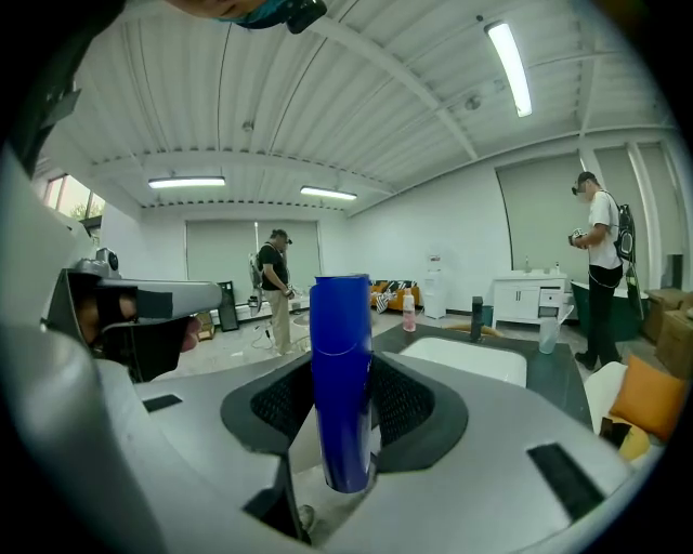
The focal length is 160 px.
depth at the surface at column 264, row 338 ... 2.4 metres
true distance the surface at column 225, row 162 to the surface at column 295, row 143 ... 0.9 metres
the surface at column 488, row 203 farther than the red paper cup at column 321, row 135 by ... not in view
